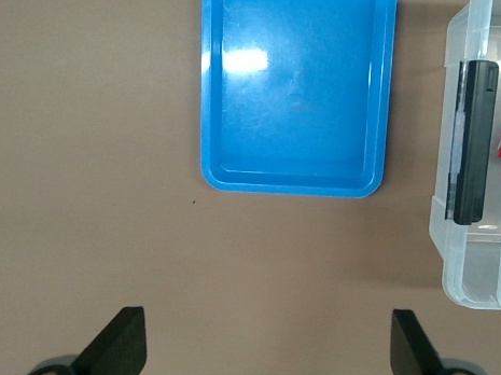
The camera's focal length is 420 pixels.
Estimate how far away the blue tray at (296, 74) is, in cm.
59.0
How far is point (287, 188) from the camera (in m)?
0.616
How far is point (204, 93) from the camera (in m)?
0.594
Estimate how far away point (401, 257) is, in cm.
65.5
